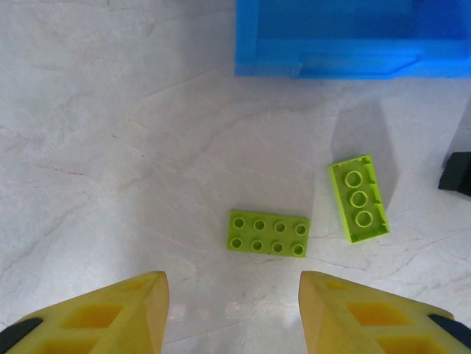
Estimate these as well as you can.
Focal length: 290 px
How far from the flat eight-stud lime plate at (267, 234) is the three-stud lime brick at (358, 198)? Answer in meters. 0.076
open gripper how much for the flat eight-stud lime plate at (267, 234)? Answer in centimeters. 3.1
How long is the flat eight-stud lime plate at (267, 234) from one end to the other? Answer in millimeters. 63
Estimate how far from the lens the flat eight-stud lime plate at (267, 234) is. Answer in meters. 0.224
